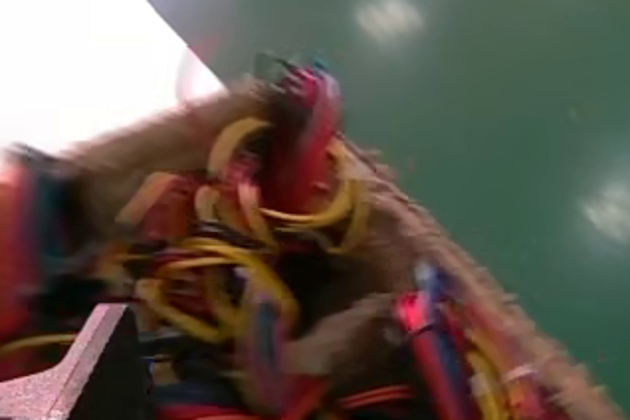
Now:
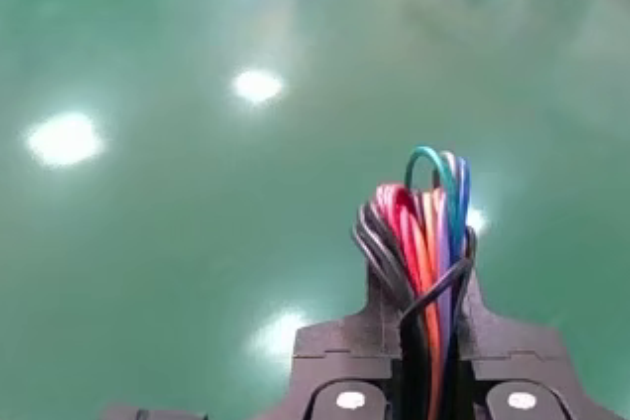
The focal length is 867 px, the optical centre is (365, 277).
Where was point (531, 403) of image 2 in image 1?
on the gripper
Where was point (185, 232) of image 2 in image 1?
[521, 90]
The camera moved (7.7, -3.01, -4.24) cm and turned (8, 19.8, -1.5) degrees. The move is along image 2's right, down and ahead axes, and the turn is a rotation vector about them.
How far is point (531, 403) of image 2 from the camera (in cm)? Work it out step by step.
Match in image 1: it moves with the camera, so can't triangulate
Depth by eye ≈ 11.3 cm
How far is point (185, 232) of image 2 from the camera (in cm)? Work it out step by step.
Match in image 1: (521, 90)
Lens distortion: small
Without the rotation = (521, 90) rotated by (-8, -19.8, 1.5) degrees = (221, 215)
Shift in x = 221 − 185 = 36 px
Pixels from centre = 221 − 365 = -144 px
Depth = (focal length × move right − pixels from centre × move ahead) ÷ shift = (867 × 7.7 − (-144) × (-4.24)) ÷ 36 = (6675.9 − 610.56) ÷ 36 = 6065.34 ÷ 36 = 168.5 cm
